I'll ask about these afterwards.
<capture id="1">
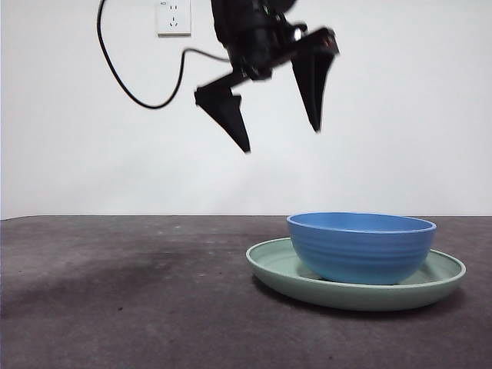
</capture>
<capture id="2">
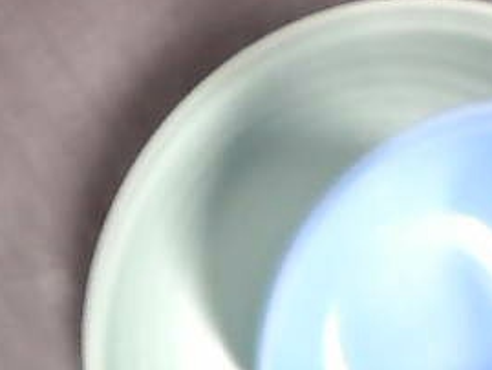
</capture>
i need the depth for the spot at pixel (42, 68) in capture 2 24.9cm.
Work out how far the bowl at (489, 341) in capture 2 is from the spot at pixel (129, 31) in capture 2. 15.1cm.
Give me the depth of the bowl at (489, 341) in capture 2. 27.1cm.
